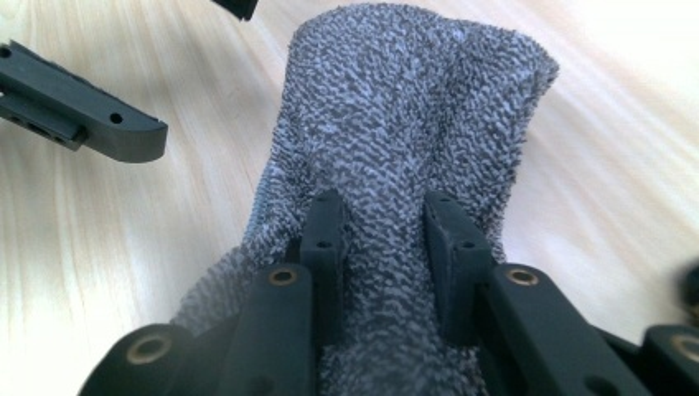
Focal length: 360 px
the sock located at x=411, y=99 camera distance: 9cm
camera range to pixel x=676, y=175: 13cm
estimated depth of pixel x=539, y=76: 9cm
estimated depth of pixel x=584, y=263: 12cm
